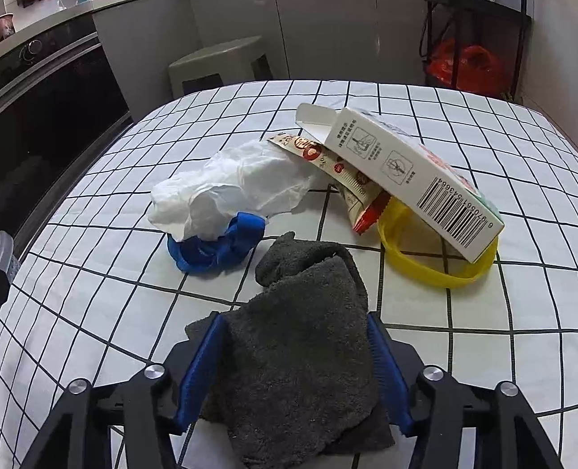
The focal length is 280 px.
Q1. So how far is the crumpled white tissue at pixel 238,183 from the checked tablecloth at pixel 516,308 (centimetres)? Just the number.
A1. 17.5

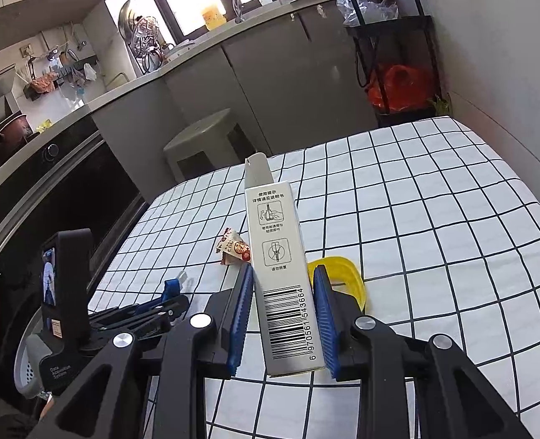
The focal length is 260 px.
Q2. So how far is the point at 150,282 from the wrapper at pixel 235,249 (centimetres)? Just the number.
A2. 17.6

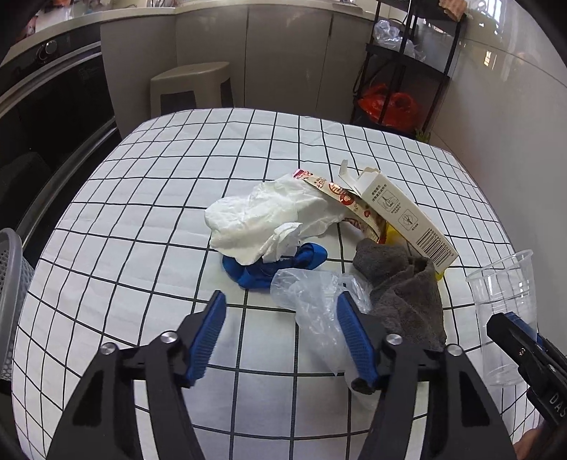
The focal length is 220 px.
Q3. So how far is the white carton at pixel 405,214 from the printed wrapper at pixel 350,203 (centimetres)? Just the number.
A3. 4.4

